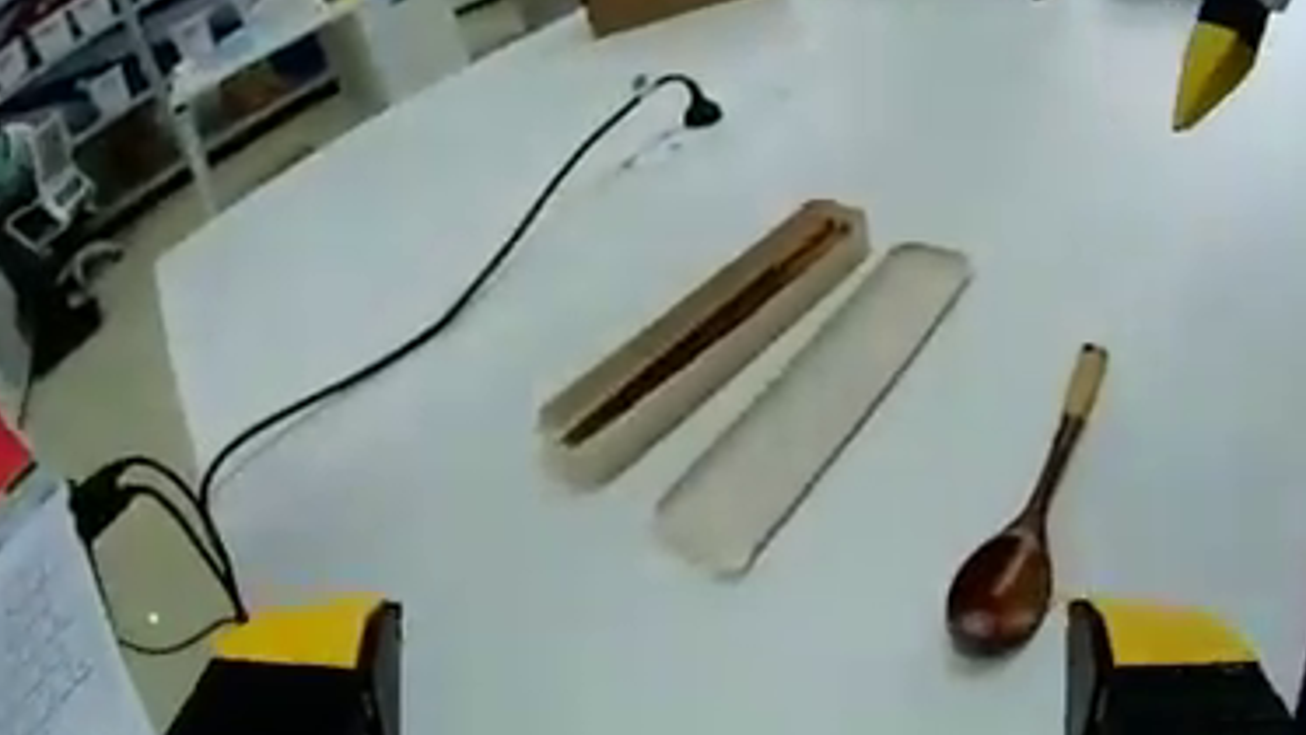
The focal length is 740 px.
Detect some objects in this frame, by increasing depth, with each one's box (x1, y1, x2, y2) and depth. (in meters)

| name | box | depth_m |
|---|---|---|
| brown wooden spoon | [945, 343, 1106, 658] | 0.253 |
| open rectangular box | [536, 200, 868, 486] | 0.375 |

